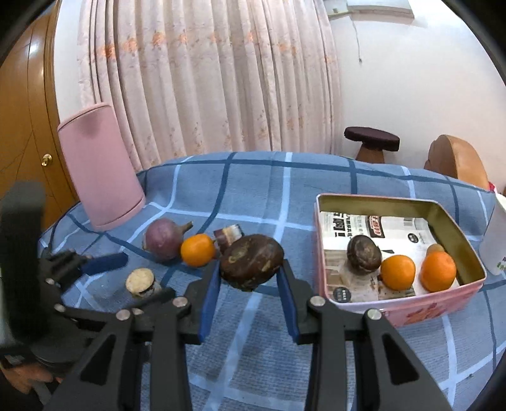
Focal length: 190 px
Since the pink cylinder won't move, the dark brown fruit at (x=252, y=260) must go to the left in the image to meet it.
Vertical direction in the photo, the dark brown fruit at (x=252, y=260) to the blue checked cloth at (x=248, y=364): down.
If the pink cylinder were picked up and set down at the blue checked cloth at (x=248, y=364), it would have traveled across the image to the right.
